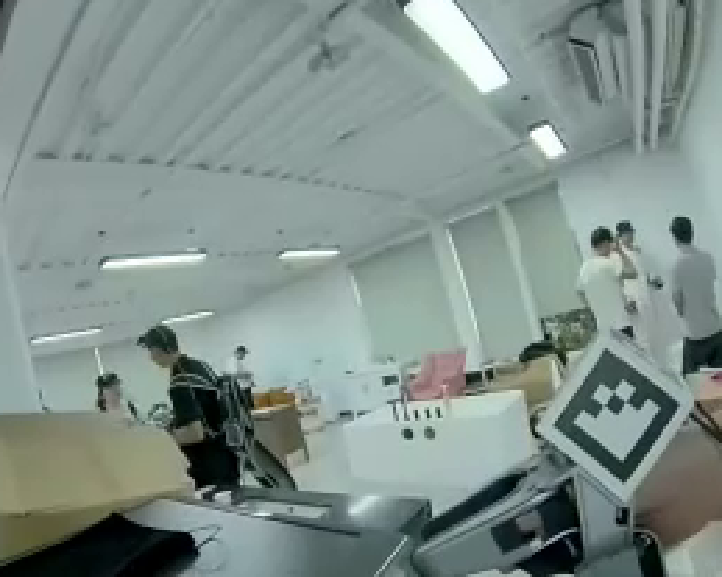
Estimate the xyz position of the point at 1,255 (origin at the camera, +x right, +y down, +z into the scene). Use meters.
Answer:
(-1.320, -0.198, 1.224)

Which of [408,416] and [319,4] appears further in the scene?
[408,416]

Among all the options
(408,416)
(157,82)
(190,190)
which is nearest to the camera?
(157,82)

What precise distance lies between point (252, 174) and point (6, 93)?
2.204 meters

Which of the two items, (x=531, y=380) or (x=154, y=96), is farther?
(x=531, y=380)

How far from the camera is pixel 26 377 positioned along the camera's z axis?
119.3 cm

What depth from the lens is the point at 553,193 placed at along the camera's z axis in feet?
17.499

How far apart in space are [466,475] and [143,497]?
2852 mm

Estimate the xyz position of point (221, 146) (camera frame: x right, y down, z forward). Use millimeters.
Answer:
(-889, -1009, 2816)

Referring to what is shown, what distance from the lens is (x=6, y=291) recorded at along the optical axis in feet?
3.983

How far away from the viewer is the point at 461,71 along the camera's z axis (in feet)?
9.104

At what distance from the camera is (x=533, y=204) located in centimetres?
542.4

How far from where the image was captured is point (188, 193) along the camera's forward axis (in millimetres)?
3036

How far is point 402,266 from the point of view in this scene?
5.634m

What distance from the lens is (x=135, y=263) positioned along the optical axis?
10.936ft

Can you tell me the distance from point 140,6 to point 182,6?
0.181 m

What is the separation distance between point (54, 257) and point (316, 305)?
3.258 metres

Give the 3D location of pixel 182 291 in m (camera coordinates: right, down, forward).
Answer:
(-2.126, -0.019, 4.875)

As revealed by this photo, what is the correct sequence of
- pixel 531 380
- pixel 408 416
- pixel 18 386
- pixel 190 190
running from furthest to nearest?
1. pixel 531 380
2. pixel 408 416
3. pixel 190 190
4. pixel 18 386

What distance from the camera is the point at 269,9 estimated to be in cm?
183.2

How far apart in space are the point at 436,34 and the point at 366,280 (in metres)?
3.967

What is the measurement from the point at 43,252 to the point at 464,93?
3.429 metres
